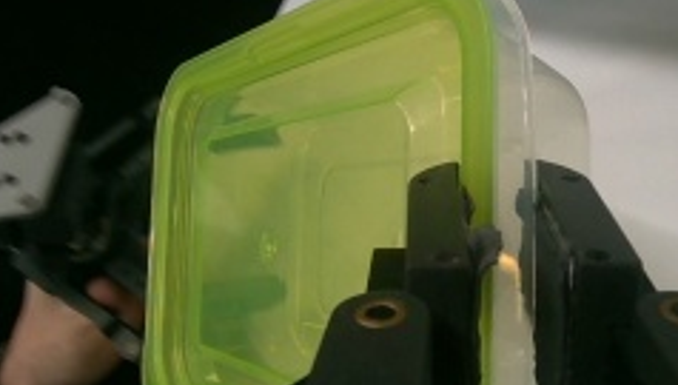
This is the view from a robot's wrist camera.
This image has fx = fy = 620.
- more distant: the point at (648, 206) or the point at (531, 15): The point at (531, 15).
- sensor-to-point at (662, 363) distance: 0.060 metres.
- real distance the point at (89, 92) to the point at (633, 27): 1.055 metres.
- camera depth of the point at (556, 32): 0.245 metres.
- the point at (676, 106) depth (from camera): 0.188 metres.
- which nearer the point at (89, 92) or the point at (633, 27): The point at (633, 27).
